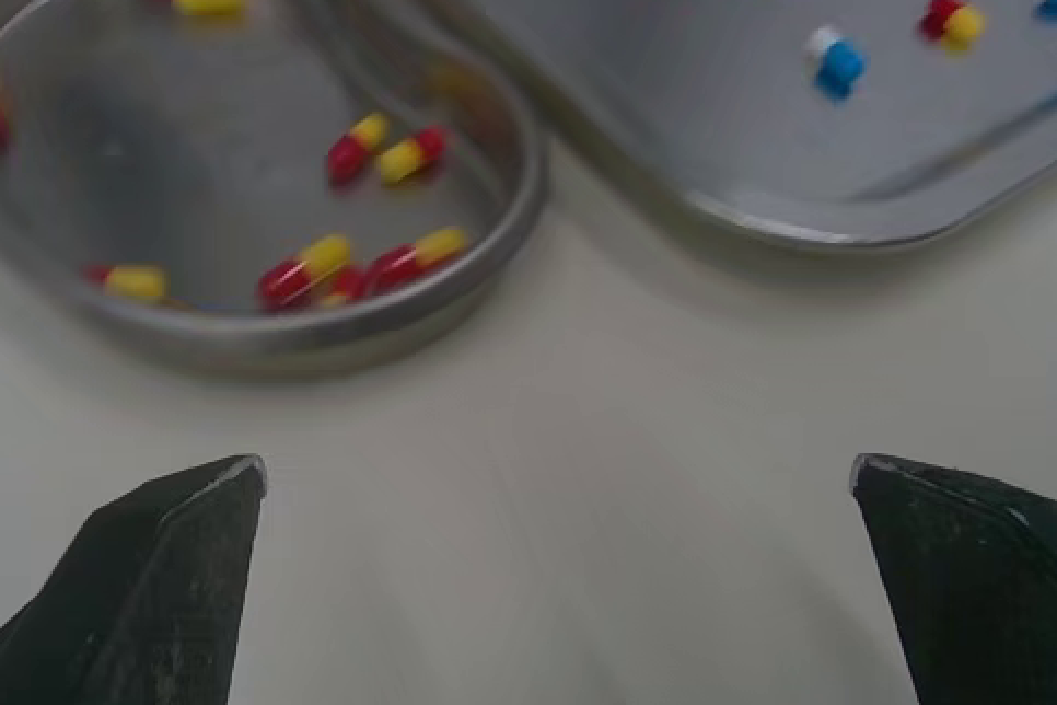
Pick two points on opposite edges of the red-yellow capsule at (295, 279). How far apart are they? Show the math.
Actual size ≈ 2.2 cm
Endpoints: (261, 301), (348, 247)
Size in the image = sqrt((348 - 261)^2 + (301 - 247)^2) = 102 px
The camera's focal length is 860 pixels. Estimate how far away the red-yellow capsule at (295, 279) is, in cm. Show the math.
Distance from the camera = focal length * actual size / size in the image = 860 * 2.2 / 102 = 18.5 cm
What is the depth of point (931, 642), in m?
0.085
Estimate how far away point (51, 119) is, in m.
0.222
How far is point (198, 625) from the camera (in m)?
0.079
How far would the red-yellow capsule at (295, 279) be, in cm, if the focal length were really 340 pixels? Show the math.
Distance from the camera = focal length * actual size / size in the image = 340 * 2.2 / 102 = 7.3 cm
